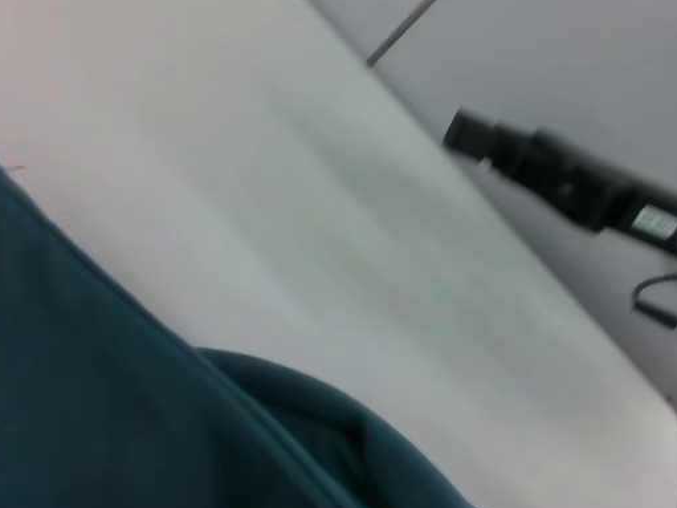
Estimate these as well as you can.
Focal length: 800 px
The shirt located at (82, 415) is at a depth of 34.9 centimetres.
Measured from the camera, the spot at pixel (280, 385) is 40.7 centimetres away.
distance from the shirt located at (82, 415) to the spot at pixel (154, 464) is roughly 3.7 centimetres
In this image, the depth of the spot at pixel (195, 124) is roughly 49.2 centimetres.
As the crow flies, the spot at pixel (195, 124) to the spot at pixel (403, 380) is 20.0 centimetres.
